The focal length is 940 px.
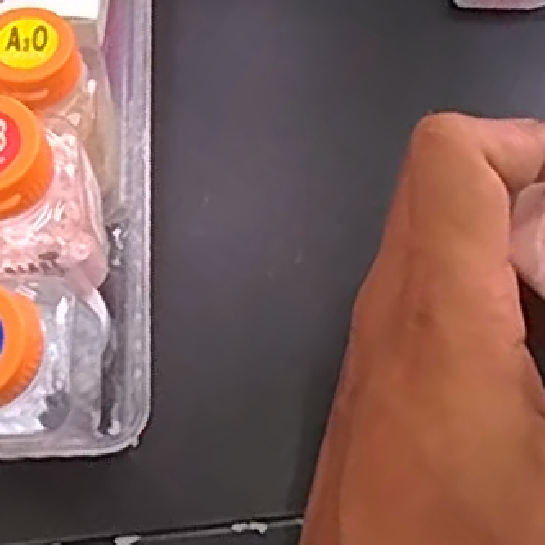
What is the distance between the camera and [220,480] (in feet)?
2.052

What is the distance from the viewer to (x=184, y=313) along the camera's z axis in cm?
64.3

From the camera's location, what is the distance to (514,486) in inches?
8.95

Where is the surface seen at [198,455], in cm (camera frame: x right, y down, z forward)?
(-4.7, 11.6, 62.7)

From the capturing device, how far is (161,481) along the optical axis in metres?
0.611

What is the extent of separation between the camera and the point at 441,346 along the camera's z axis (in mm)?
228

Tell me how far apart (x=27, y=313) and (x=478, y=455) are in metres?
0.111

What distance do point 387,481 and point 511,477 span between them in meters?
0.030

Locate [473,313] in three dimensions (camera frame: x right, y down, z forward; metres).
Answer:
(0.048, 0.009, 0.227)

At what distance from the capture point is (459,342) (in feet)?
0.745

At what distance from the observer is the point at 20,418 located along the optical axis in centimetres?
28.4

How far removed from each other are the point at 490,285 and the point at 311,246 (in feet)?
1.467

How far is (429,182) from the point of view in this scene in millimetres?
232

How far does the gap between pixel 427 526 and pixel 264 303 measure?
0.437m

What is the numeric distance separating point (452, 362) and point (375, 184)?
0.466 m

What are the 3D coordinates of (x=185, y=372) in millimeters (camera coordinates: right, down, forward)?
(-57, 64, 634)

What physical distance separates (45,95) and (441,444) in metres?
0.153

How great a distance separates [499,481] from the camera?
22.7 cm
